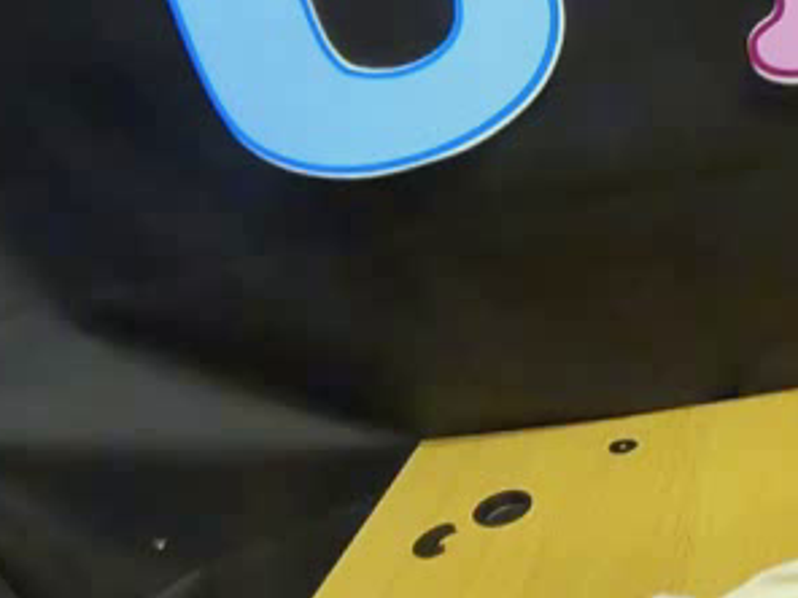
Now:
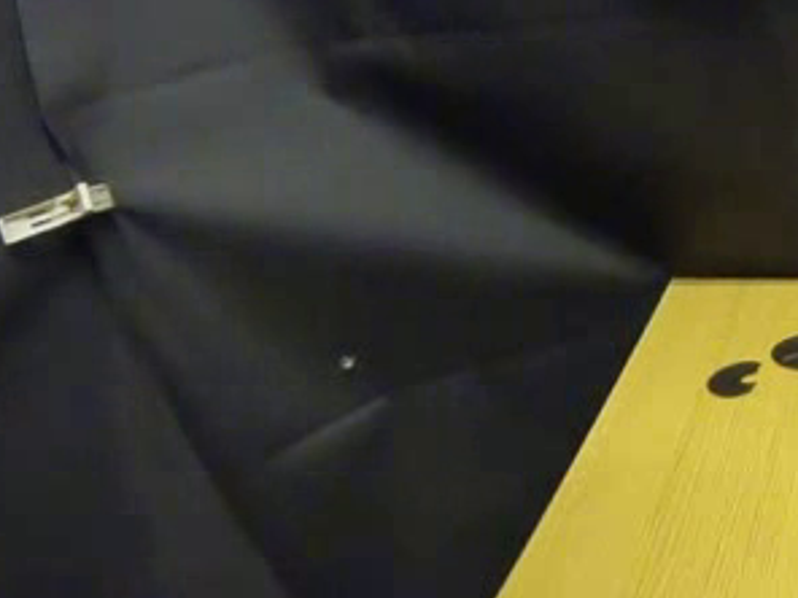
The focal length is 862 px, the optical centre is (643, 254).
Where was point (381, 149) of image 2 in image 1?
[132, 373]
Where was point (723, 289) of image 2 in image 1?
[459, 448]
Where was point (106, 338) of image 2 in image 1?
out of view
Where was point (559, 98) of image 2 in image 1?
[244, 317]
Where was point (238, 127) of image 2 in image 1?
[19, 372]
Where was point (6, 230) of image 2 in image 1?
out of view
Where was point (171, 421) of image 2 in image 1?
out of view
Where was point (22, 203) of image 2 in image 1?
out of view
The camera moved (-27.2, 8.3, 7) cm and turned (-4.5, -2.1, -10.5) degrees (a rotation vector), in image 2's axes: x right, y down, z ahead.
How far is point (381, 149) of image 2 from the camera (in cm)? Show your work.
Same point in image 1: (132, 373)
Lens distortion: too large to triangulate
Estimated depth ≈ 70.2 cm
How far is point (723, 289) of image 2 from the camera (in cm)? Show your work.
Same point in image 1: (459, 448)
Lens distortion: too large to triangulate
Estimated depth ≈ 80.3 cm
